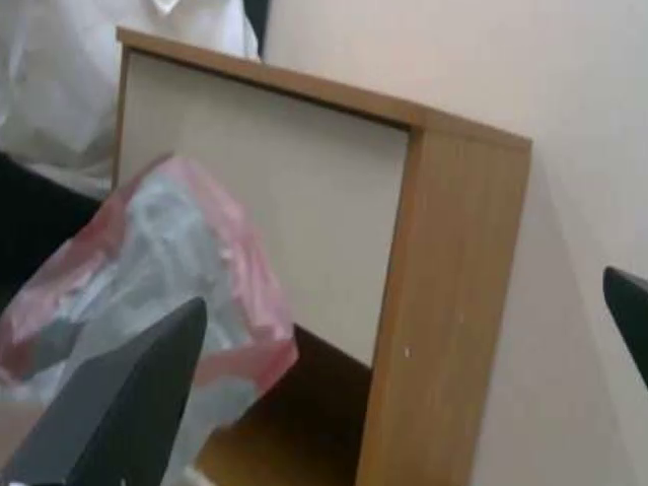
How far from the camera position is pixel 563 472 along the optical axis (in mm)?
645

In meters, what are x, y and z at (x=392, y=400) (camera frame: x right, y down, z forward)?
(0.060, 0.102, 0.421)

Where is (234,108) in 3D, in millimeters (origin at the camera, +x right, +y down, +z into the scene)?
(-82, -94, 471)

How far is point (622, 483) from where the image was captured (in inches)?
23.62

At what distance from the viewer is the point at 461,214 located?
0.462 m

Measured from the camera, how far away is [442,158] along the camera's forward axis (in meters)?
0.399

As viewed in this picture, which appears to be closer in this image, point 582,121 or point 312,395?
point 582,121

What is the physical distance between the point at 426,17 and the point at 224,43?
1.028 ft

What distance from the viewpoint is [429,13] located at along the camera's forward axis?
703 millimetres

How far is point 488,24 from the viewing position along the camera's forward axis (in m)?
0.655

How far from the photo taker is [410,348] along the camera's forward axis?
0.429 m

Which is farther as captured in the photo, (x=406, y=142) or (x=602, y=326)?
(x=602, y=326)

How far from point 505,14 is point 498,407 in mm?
411

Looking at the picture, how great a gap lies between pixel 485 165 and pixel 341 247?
0.580ft

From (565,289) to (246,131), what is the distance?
17.15 inches

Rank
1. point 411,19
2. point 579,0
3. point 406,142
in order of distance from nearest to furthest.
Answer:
point 406,142, point 579,0, point 411,19

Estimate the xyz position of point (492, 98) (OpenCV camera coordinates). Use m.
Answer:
(0.231, -0.148, 0.658)

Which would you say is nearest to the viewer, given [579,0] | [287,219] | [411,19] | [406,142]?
[406,142]

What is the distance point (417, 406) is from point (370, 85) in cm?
42.3

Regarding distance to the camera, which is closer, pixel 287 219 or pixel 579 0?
pixel 287 219

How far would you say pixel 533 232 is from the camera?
640 millimetres

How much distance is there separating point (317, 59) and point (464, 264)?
43.5 centimetres

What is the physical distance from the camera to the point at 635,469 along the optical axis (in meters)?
0.589
